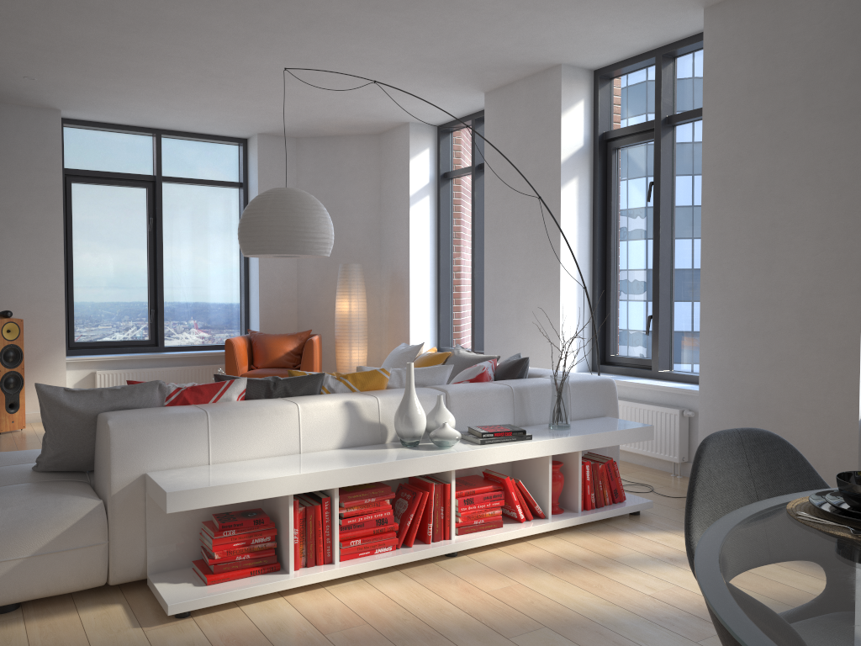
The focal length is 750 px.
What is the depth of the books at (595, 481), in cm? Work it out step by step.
Edge pixels: (585, 457), (599, 507)
Actual span ≈ 28.4 cm
Span in the image = √((599 - 585)² + (507 - 457)²) = 52 px
Distance = focal length × actual span / span in the image = 750 × 28.4 / 52 = 409.6 cm
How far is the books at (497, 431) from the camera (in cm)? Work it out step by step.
Edge pixels: (468, 432), (525, 429)
Actual span ≈ 28.5 cm
Span in the image = √((525 - 468)² + (432 - 429)²) = 57 px
Distance = focal length × actual span / span in the image = 750 × 28.5 / 57 = 375.0 cm
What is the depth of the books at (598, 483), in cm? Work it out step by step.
Edge pixels: (594, 459), (602, 506)
Actual span ≈ 26.0 cm
Span in the image = √((602 - 594)² + (506 - 459)²) = 48 px
Distance = focal length × actual span / span in the image = 750 × 26.0 / 48 = 406.2 cm
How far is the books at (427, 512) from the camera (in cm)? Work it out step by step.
Edge pixels: (419, 476), (429, 544)
Actual span ≈ 32.1 cm
Span in the image = √((429 - 419)² + (544 - 476)²) = 69 px
Distance = focal length × actual span / span in the image = 750 × 32.1 / 69 = 348.9 cm
